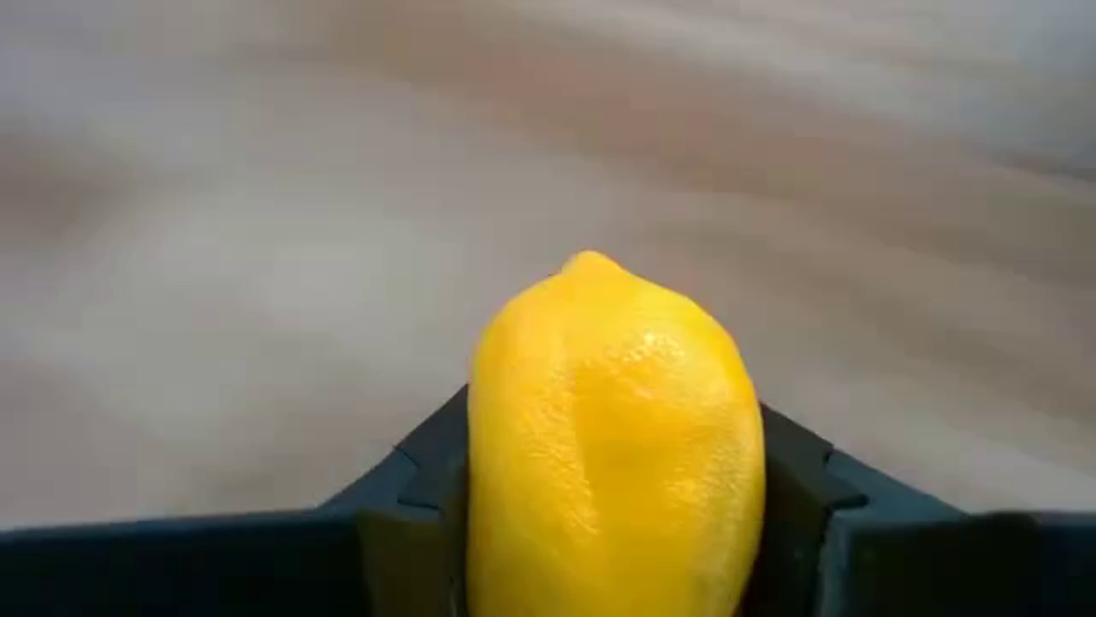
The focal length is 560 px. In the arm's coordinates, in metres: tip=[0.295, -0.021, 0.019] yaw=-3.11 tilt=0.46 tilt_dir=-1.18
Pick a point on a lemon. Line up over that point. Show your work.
Lemon: pixel (619, 436)
Spot straight below the gripper: (612, 403)
Gap right in the image ≈ 0.004 m
Gap up in the image ≈ 0.000 m
Image right, in the arm's axes = (cos(yaw), sin(yaw)) = (cos(-3.11), sin(-3.11)) = (-1.000, -0.032)
Image up, in the arm's axes = (-sin(yaw), cos(yaw)) = (0.032, -1.000)
Move = gap right × image right + gap up × image up = 0.004 × (-1.000, -0.032) + 0.000 × (0.032, -1.000) = (-0.004, 0.000) m
Target = tip + move = (0.295, -0.021) + (-0.004, 0.000) = (0.291, -0.021) m
Distance to move = √((-0.004)² + 0.000²) = 0.004 m
Lined up to begin with (within 0.02 m)? 0.004 < 0.02, so yes
